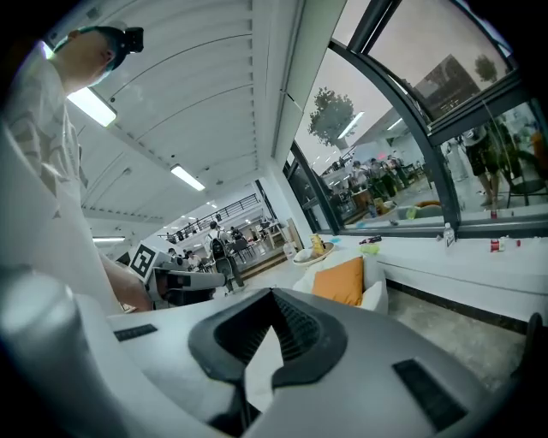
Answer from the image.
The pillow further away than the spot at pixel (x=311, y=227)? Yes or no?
no

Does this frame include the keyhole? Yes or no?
no

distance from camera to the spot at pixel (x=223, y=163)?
2.74m.

